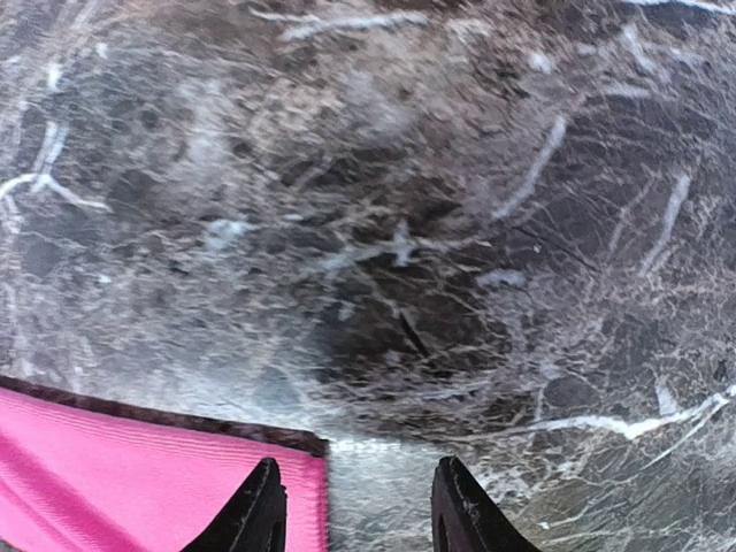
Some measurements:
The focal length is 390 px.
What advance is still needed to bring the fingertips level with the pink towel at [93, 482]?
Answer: ~0.020 m
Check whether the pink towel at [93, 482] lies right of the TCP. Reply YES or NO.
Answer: NO
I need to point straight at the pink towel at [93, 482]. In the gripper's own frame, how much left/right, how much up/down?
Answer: 0.123 m to the left, 0.059 m down
